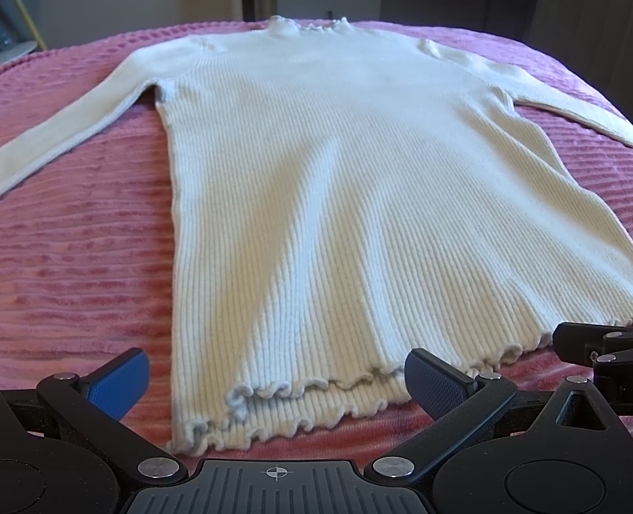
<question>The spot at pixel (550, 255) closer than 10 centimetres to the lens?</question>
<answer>no</answer>
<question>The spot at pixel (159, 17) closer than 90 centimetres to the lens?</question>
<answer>no</answer>
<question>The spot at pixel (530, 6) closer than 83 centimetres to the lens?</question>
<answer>no</answer>
